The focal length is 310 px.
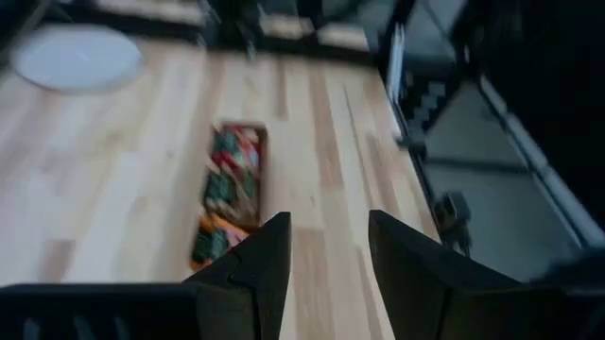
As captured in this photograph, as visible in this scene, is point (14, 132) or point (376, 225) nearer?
point (376, 225)

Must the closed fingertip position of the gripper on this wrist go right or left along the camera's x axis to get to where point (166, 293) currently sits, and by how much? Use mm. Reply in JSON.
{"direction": "left", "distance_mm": 26}

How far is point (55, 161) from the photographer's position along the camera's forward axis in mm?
429

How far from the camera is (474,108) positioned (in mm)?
2244

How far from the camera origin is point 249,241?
0.08 meters

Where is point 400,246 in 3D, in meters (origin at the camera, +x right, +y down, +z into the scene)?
(0.024, 0.019, 0.078)

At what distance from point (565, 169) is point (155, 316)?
2600 millimetres

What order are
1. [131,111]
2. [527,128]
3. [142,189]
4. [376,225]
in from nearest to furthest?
[376,225], [142,189], [131,111], [527,128]

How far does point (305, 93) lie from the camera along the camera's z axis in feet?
2.11

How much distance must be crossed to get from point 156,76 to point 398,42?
51.6cm

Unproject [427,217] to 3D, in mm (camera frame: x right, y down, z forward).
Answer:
(200, 73, 497)

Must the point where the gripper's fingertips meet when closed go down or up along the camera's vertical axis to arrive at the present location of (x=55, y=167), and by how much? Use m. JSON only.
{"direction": "up", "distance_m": 0.026}

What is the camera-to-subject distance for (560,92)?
73.79 inches

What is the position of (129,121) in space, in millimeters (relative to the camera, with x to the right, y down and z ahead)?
(-288, -85, 503)

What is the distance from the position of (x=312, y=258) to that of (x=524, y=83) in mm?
2451

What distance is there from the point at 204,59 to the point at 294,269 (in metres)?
0.49

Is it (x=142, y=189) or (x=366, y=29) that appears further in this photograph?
(x=366, y=29)

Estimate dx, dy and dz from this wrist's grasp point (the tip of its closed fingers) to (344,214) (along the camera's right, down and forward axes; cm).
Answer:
(5.1, 4.5, 35.9)

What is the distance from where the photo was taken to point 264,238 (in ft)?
0.27

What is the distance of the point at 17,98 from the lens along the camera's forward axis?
0.49 meters

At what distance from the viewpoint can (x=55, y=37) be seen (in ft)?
1.92

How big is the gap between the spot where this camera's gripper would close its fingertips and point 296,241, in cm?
32.5

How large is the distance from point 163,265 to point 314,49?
581 mm

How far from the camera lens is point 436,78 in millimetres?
777

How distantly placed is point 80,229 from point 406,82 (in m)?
0.74

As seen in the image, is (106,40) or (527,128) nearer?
(106,40)

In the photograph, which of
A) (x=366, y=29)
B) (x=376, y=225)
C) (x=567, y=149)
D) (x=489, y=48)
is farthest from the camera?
(x=567, y=149)
